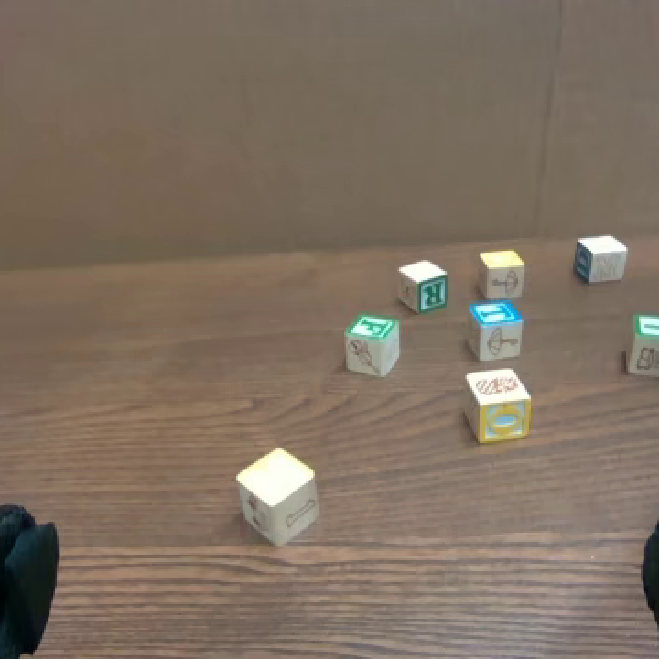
- the blue-faced cube at (496, 319) lateral displacement from the gripper axis: 5 in to the right
- approach-axis distance from fingertips to the blue-faced cube at (496, 319): 12 in
- the cream cube at (277, 482) forward distance from tips along the tool axis: 6 in
- the cream cube at (277, 482) left/right of gripper: left
